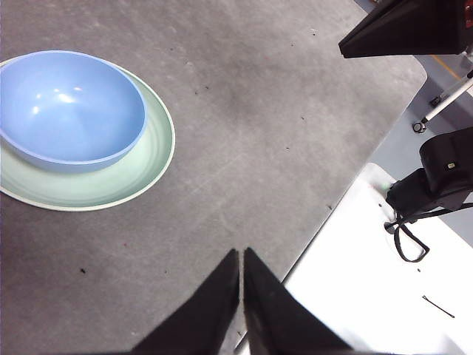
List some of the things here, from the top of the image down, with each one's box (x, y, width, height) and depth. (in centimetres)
- blue bowl: [0, 50, 146, 123], 36.4 cm
- light green plate: [0, 66, 175, 145], 35.6 cm

